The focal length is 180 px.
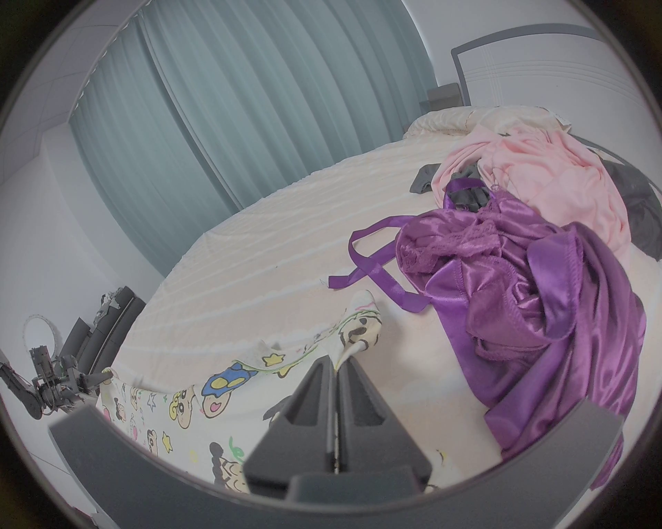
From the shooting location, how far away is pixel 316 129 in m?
0.99

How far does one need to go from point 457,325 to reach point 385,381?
70 mm

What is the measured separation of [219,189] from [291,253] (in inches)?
52.04

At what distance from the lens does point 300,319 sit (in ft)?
0.64

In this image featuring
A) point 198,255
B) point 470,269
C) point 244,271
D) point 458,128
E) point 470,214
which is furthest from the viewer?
point 198,255

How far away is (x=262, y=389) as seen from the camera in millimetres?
129

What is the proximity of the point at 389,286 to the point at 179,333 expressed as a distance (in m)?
0.41

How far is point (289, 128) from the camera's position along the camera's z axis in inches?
38.60

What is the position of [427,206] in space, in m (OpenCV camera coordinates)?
(0.149, -0.090, 0.248)

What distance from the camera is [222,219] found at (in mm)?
1352

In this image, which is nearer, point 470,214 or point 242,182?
point 470,214

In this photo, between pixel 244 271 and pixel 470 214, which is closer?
pixel 470 214

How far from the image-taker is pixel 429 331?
128 mm

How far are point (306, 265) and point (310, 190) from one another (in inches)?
17.51

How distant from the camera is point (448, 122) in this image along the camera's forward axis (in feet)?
1.59

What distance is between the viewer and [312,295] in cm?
21.6

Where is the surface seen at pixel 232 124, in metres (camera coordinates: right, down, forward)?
(-0.674, -0.961, 0.927)

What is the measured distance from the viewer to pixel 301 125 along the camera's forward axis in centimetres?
97.3

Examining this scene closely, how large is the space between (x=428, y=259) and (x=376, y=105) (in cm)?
129.0

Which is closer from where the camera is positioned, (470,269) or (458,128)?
(470,269)

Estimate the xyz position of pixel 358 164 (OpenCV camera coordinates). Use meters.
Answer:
(0.108, -0.397, 0.643)

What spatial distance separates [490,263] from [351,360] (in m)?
0.11

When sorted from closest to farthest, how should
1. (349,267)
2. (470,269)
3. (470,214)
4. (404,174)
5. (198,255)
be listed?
(470,269), (470,214), (349,267), (404,174), (198,255)
